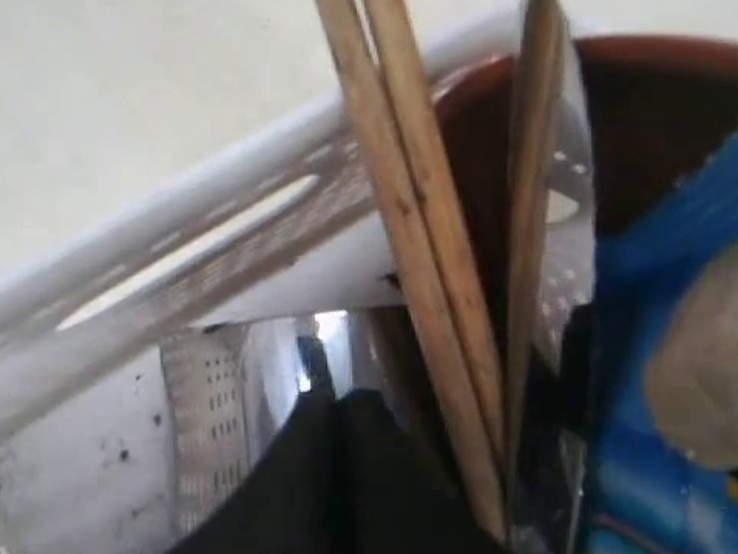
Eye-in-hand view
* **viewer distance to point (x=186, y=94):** 193 mm
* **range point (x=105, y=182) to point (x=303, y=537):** 133 mm
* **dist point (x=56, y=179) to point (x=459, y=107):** 110 mm
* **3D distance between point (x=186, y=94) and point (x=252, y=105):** 17 mm
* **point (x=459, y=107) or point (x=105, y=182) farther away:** point (x=105, y=182)
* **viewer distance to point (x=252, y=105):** 197 mm
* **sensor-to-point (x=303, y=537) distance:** 76 mm
